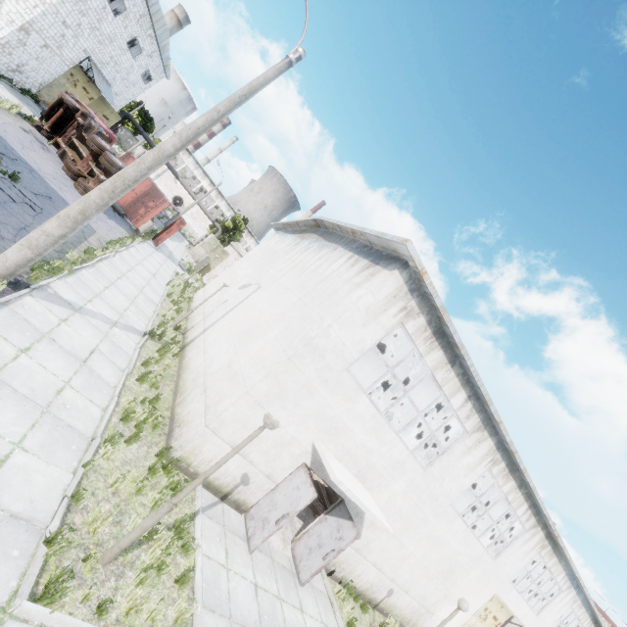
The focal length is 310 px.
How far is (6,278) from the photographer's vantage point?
7.09m

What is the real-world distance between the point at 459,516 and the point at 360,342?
31.4 feet

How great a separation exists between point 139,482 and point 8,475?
233 centimetres

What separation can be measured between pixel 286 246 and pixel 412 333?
10444mm

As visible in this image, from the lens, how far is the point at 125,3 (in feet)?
71.1

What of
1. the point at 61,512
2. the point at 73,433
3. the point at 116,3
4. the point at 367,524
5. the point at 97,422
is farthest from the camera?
the point at 116,3

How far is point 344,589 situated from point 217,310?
1244 centimetres

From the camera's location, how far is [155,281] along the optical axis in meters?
18.0

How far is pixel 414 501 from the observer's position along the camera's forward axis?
1130 cm

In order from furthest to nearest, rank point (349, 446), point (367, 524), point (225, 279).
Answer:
point (225, 279) > point (367, 524) > point (349, 446)

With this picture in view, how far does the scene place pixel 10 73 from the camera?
67.0 ft

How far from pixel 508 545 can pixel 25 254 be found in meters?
21.0

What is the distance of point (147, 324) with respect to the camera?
1270 centimetres

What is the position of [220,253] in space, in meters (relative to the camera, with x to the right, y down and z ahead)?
(-10.35, -6.73, 35.03)

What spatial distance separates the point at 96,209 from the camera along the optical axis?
724cm

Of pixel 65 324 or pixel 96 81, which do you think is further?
pixel 96 81

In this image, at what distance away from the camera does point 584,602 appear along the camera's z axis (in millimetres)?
19469

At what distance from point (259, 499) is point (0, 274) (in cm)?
847

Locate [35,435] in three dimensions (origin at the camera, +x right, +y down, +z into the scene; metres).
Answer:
(-4.70, 2.07, 5.31)

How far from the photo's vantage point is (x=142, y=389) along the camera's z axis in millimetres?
9094

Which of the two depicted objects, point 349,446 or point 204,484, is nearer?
point 204,484

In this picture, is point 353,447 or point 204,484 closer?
point 204,484

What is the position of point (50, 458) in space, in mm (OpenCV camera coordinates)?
(-4399, 2433, 5242)
